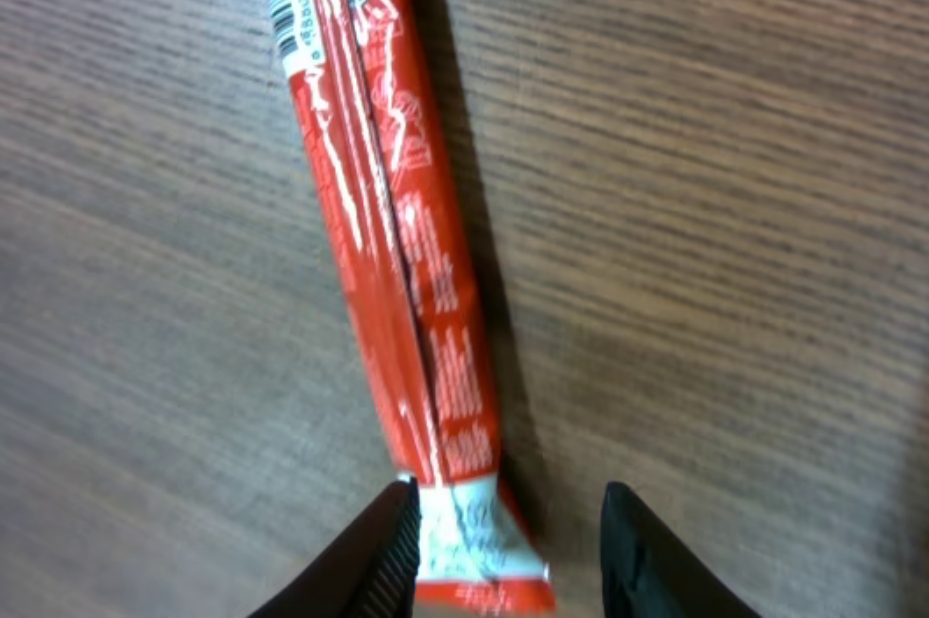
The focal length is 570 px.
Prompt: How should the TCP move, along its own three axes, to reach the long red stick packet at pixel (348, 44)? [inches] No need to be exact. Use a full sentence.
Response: The TCP reaches the long red stick packet at pixel (348, 44) after a tool-frame translation of 1 in left, 3 in up and 2 in forward.

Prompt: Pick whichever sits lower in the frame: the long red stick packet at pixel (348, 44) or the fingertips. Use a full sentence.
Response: The fingertips are lower in the frame.

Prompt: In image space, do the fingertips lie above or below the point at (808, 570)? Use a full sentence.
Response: In the shot, the fingertips are above the point at (808, 570).

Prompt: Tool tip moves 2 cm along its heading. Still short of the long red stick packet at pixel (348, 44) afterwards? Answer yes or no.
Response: Yes.

